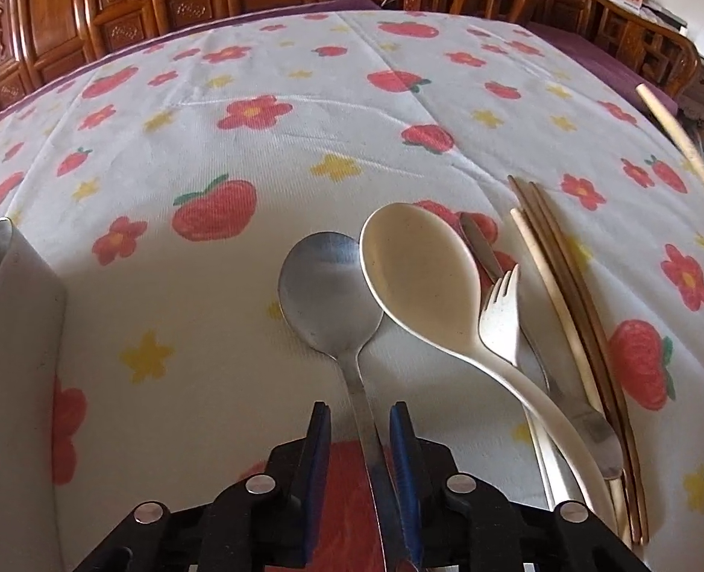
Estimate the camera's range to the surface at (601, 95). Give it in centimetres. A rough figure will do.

33 centimetres

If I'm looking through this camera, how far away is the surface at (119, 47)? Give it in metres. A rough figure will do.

0.80 metres

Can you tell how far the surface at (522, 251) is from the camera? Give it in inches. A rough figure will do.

7 inches

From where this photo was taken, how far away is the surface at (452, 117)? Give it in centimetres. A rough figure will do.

25 centimetres

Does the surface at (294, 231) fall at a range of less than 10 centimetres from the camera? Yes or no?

no

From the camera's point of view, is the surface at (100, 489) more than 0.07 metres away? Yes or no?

yes

